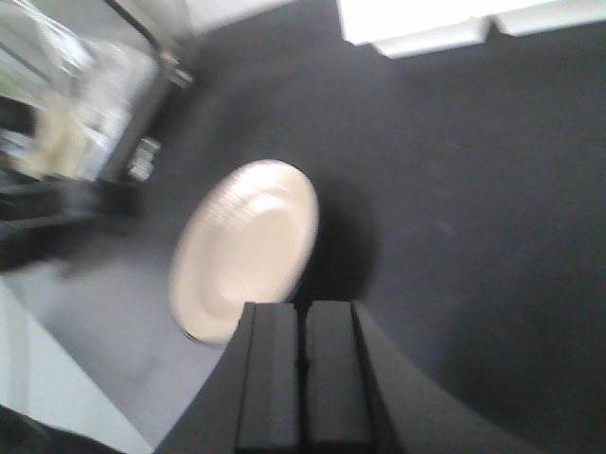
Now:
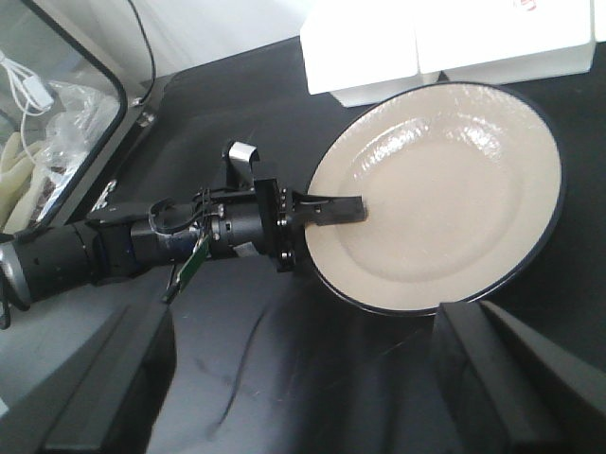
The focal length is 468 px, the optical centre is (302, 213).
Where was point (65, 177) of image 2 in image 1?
[102, 135]
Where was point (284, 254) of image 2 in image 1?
moved
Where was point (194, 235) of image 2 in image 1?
moved
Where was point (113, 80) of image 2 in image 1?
[146, 36]
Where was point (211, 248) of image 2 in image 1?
moved
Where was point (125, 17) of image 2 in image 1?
out of view
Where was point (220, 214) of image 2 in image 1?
moved
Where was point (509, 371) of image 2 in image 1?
on the gripper
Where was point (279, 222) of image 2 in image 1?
moved
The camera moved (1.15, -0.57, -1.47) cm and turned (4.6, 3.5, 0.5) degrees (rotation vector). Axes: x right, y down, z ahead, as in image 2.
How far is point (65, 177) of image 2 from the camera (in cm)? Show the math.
In image 1: (102, 135)
Lens distortion: small
Without the rotation = (102, 135) rotated by (-4.6, -3.5, -0.5) degrees = (69, 173)
Parallax in x = 69 − 65 = 4 px, too small to triangulate
Depth ≈ 89.2 cm
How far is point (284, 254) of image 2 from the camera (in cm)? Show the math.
In image 1: it moved, so can't triangulate
Depth ≈ 40.7 cm
